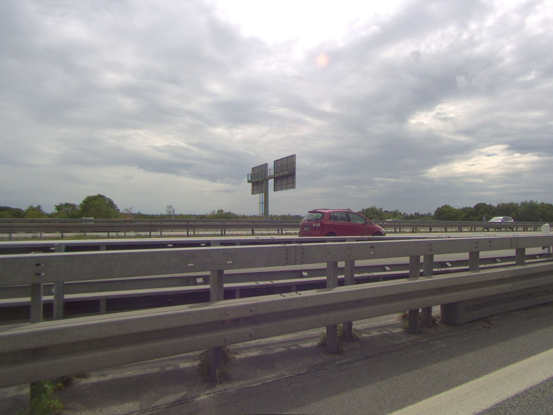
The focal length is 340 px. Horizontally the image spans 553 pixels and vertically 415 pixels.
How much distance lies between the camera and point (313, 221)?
1367 cm

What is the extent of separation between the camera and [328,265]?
3.68 meters

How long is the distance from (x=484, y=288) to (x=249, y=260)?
338 centimetres

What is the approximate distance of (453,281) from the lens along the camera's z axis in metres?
4.16

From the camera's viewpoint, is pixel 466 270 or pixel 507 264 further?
pixel 507 264

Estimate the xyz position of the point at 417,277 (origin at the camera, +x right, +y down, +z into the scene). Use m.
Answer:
(1.76, 0.83, 4.22)

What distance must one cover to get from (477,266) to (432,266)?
0.96 m

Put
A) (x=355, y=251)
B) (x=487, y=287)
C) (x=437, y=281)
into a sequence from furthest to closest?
1. (x=487, y=287)
2. (x=437, y=281)
3. (x=355, y=251)

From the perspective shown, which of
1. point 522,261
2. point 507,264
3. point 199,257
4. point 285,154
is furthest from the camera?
point 285,154

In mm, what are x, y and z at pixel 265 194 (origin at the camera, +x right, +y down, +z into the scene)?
(-1552, -1865, 49648)

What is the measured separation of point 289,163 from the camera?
4470 centimetres

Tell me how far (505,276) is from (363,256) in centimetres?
274

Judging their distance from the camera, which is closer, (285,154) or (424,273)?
(424,273)

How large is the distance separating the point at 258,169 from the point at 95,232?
118 feet

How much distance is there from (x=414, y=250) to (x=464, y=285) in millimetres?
893

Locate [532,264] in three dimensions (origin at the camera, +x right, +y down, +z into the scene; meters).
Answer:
(3.94, 0.83, 5.21)

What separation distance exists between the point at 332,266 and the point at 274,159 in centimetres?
4522

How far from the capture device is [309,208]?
1377 centimetres

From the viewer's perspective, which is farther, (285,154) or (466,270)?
(285,154)

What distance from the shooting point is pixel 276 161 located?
1883 inches

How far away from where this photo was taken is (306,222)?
13440 millimetres

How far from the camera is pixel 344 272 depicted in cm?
402

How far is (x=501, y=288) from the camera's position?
4763 mm
